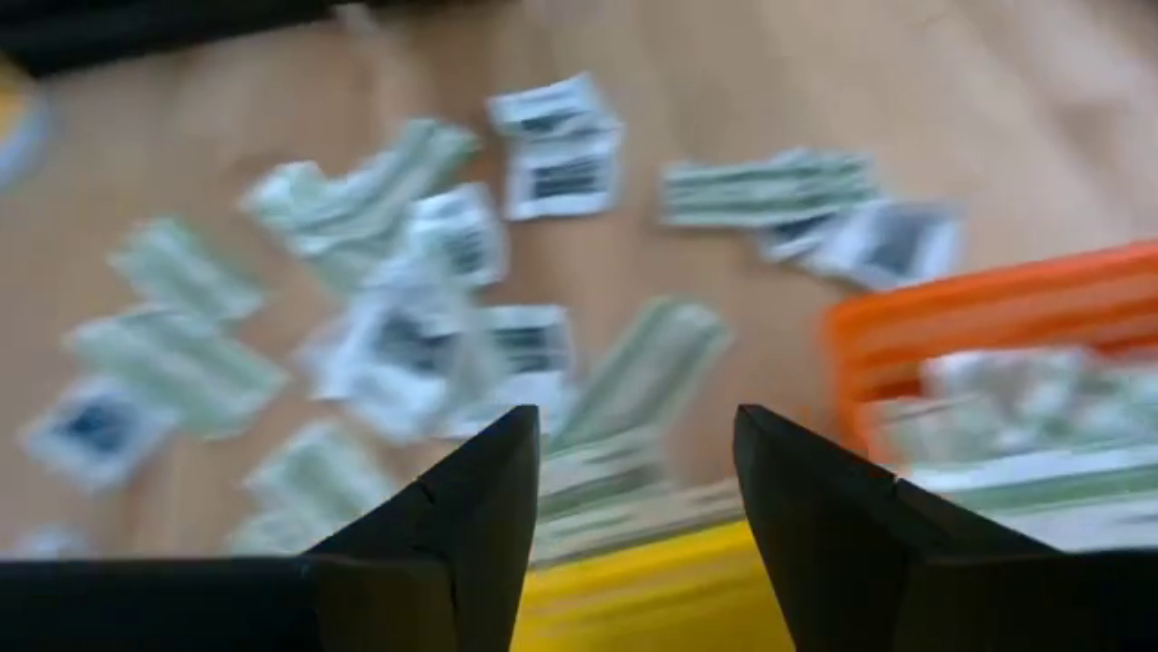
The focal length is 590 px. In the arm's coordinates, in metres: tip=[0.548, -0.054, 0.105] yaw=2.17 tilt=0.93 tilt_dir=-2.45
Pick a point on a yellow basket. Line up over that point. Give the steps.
Yellow basket: at (576, 613)
Going straight down, the gripper lands at: (660, 545)
Gap right in the image ≈ -0.021 m
Gap up in the image ≈ -0.024 m
Image right, in the arm's axes = (cos(yaw), sin(yaw)) = (cos(2.17), sin(2.17)) = (-0.564, 0.826)
Image up, in the arm's axes = (-sin(yaw), cos(yaw)) = (-0.826, -0.564)
Move = gap right × image right + gap up × image up = -0.021 × (-0.564, 0.826) + (-0.024) × (-0.826, -0.564) = (0.032, -0.004) m
New position = tip + move = (0.548, -0.054) + (0.032, -0.004) = (0.580, -0.058) m
Length of the move = √(0.032² + (-0.004)²) = 0.032 m
Lined up already (within 0.02 m)? 0.032 ≥ 0.02, so no
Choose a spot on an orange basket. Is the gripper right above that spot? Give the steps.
Orange basket: at (1075, 299)
Going straight down, the gripper lands at: (660, 545)
Gap right in the image ≈ 0.131 m
Gap up in the image ≈ 0.061 m
Image right, in the arm's axes = (cos(yaw), sin(yaw)) = (cos(2.17), sin(2.17)) = (-0.564, 0.826)
Image up, in the arm's axes = (-sin(yaw), cos(yaw)) = (-0.826, -0.564)
Move = gap right × image right + gap up × image up = 0.131 × (-0.564, 0.826) + 0.061 × (-0.826, -0.564) = (-0.124, 0.074) m
New position = tip + move = (0.548, -0.054) + (-0.124, 0.074) = (0.424, 0.020) m
Length of the move = √((-0.124)² + 0.074²) = 0.144 m
Lined up (within 0.02 m)? 0.144 ≥ 0.02, so no
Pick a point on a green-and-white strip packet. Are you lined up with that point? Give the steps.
Green-and-white strip packet: at (190, 370)
Going straight down, the gripper lands at: (660, 545)
Gap right in the image ≈ -0.196 m
Gap up in the image ≈ 0.075 m
Image right, in the arm's axes = (cos(yaw), sin(yaw)) = (cos(2.17), sin(2.17)) = (-0.564, 0.826)
Image up, in the arm's axes = (-sin(yaw), cos(yaw)) = (-0.826, -0.564)
Move = gap right × image right + gap up × image up = -0.196 × (-0.564, 0.826) + 0.075 × (-0.826, -0.564) = (0.049, -0.204) m
New position = tip + move = (0.548, -0.054) + (0.049, -0.204) = (0.597, -0.258) m
Length of the move = √(0.049² + (-0.204)²) = 0.210 m
Lined up (within 0.02 m)? 0.210 ≥ 0.02, so no
